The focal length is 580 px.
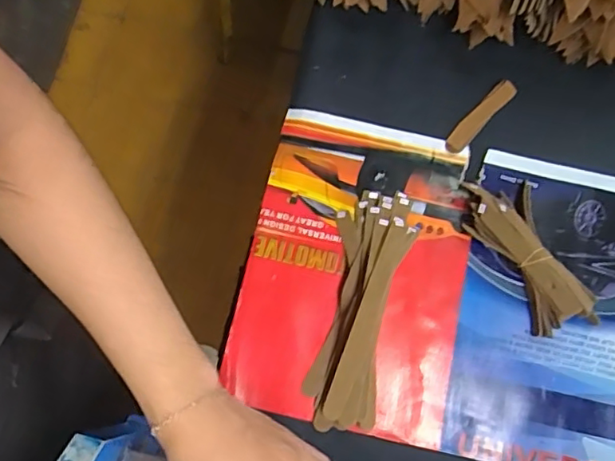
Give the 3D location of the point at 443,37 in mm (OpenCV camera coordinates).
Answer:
(143, -203, 613)

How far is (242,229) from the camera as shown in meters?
1.421

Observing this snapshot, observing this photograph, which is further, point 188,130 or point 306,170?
point 188,130

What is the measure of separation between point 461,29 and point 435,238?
0.703ft

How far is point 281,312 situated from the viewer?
540mm

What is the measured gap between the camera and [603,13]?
53.3cm

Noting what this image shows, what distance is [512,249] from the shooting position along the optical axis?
0.532m

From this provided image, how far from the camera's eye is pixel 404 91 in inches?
23.63

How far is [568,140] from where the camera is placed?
0.612 meters

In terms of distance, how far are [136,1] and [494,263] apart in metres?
1.245

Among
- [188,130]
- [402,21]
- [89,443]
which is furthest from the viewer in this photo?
[188,130]

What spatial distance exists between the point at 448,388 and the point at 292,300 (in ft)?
0.532

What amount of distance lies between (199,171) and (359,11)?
2.866 ft

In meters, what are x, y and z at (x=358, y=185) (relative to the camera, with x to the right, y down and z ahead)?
(0.050, -0.044, 0.567)

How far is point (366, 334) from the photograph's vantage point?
502 mm

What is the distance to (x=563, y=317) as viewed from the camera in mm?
518

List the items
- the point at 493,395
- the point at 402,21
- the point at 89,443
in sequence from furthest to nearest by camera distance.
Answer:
the point at 402,21 → the point at 493,395 → the point at 89,443

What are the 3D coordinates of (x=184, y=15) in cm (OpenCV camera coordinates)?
(-30.6, -53.5, 144.1)

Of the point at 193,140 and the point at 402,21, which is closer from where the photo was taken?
the point at 402,21

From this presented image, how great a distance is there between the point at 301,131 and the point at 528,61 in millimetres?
244

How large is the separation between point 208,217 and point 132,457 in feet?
3.452

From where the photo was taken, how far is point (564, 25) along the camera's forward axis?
0.567 m

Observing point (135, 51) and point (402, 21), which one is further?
point (135, 51)
